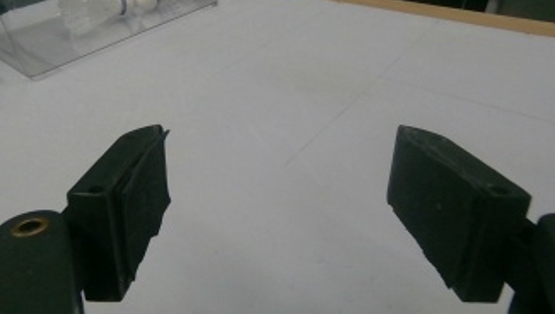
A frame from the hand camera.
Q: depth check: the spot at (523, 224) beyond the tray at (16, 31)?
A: No.
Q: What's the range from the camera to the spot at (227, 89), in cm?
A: It's 29.7 cm away.
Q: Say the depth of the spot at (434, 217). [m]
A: I'd say 0.085 m.
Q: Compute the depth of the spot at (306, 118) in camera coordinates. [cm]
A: Roughly 26.3 cm from the viewpoint.
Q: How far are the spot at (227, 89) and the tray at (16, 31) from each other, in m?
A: approx 0.185 m
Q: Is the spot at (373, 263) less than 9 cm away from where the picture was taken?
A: No.
